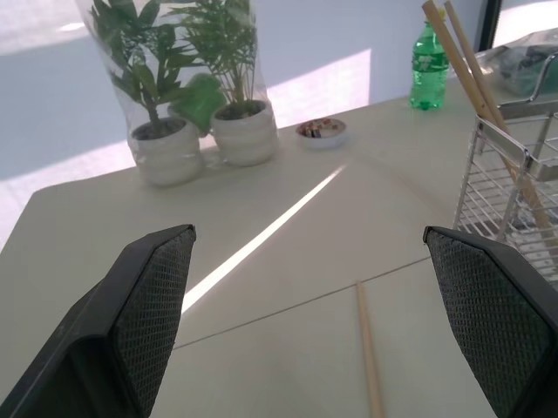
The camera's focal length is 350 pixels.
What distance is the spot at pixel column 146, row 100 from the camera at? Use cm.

48.8 cm

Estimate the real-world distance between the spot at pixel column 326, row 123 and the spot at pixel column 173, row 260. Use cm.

55.7 cm

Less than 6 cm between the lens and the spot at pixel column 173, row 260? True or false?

false

